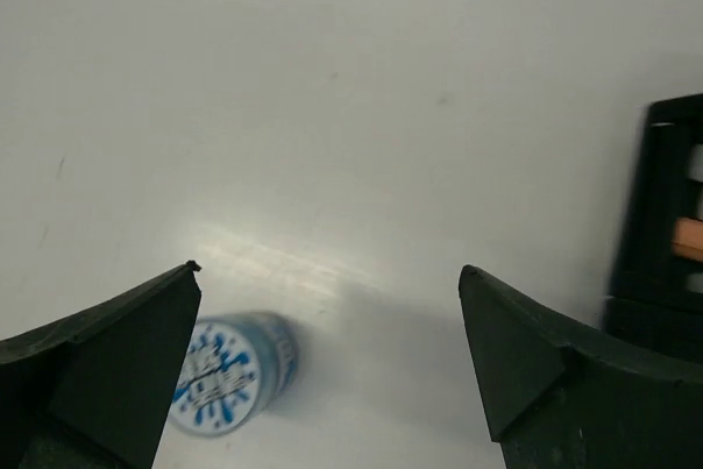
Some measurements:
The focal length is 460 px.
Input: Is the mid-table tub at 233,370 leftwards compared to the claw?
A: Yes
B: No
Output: A
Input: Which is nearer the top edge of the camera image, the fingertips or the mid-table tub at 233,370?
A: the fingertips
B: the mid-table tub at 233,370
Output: A
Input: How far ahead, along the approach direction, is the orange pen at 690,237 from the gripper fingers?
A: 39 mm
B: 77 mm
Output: B
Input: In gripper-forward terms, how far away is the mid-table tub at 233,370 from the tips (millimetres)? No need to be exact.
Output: 13 mm
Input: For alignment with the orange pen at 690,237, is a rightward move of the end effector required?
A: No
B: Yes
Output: B
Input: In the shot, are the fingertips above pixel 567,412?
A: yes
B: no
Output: A
